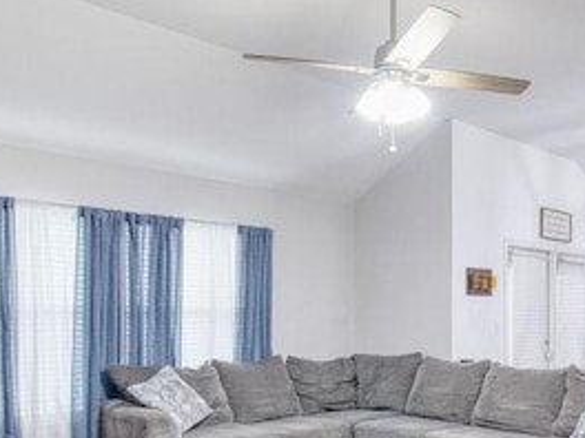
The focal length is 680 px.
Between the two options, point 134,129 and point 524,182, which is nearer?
point 134,129

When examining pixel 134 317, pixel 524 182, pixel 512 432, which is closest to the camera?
pixel 512 432

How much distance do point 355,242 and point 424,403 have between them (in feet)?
6.64

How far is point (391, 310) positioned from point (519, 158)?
1.98 m

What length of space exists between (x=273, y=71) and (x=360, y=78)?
0.62 metres

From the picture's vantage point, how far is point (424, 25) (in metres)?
2.91

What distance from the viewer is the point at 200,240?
234 inches

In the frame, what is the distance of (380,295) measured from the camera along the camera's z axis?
6.56m

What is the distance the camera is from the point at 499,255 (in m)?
6.26

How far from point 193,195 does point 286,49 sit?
5.78 feet

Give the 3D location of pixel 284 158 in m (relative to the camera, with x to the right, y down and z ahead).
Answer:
(-0.03, -0.50, 6.07)

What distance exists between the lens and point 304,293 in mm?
6538

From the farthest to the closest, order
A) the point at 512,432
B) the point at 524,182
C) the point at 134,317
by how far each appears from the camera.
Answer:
the point at 524,182 → the point at 134,317 → the point at 512,432

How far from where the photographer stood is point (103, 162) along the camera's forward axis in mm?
5515

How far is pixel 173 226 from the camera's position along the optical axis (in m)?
5.74

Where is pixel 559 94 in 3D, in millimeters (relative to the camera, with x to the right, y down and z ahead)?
(2090, -968, 5258)

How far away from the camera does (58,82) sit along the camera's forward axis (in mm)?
4682

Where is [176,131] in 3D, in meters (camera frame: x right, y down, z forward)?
(-0.83, -0.62, 5.41)

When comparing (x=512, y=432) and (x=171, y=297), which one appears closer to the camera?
(x=512, y=432)

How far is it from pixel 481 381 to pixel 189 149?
2.94 meters

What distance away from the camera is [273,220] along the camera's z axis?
21.1 feet

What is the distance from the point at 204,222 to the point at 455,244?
2149 mm
